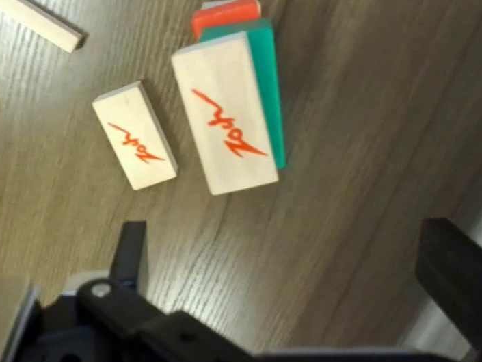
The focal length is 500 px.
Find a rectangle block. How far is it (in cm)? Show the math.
Pixel: (135, 135)
Edge pixels: (115, 89), (155, 184)
Span in pixels = √((155 − 115)² + (184 − 89)²) = 103 px
Physical span ≈ 6.2 cm
Distance from the camera = focal length × physical span ÷ span in pixels = 500 × 6.2 ÷ 103 = 30.1 cm
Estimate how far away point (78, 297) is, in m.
0.110
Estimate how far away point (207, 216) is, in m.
0.333
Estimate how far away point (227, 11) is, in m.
0.221
